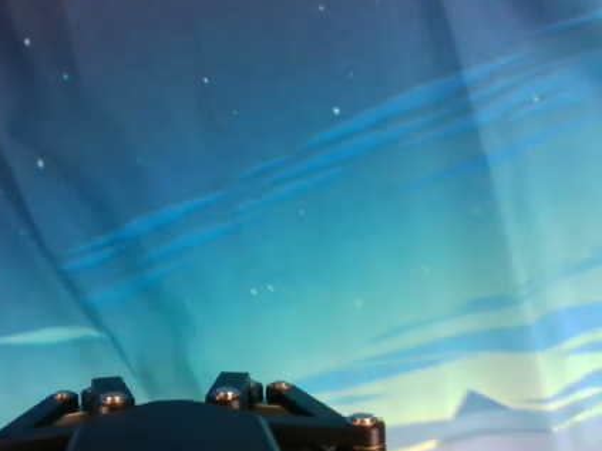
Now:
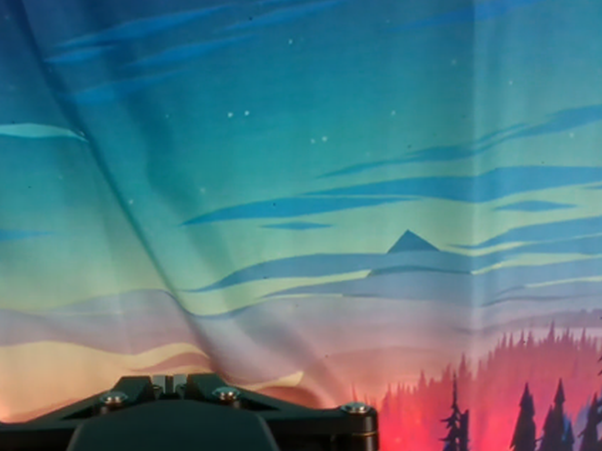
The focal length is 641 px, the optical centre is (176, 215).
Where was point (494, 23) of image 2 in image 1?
[511, 166]
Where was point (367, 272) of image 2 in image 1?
[435, 442]
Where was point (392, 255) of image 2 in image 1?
[458, 419]
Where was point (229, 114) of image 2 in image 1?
[252, 292]
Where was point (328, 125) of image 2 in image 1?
[357, 291]
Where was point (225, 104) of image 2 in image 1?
[246, 283]
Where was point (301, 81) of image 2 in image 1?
[320, 250]
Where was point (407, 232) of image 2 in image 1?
[470, 392]
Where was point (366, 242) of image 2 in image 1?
[425, 410]
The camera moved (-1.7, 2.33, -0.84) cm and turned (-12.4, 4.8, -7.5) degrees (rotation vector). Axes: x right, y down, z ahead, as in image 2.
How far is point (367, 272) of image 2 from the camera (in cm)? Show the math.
Same point in image 1: (435, 442)
Lens distortion: small
Corrected for the turn = (435, 442) rotated by (12.4, -4.8, 7.5) degrees = (342, 317)
Shift in y = 317 - 272 = 45 px
Pixels from centre = 317 - 215 = 102 px
Depth = (focal length × move down - pixels from centre × move ahead) / shift = (641 × 2.33 - 102 × (-0.84)) / 45 = (1493.53 - (-85.68)) / 45 = 1579.21 / 45 = 35.1 cm
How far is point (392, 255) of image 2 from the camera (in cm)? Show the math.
Same point in image 1: (458, 419)
Lens distortion: small
Corrected for the turn = (458, 419) rotated by (12.4, -4.8, 7.5) degrees = (367, 299)
Shift in y = 299 - 255 = 44 px
Pixels from centre = 299 - 215 = 84 px
Depth = (focal length × move down - pixels from centre × move ahead) / shift = (641 × 2.33 - 84 × (-0.84)) / 44 = (1493.53 - (-70.56)) / 44 = 1564.09 / 44 = 35.5 cm
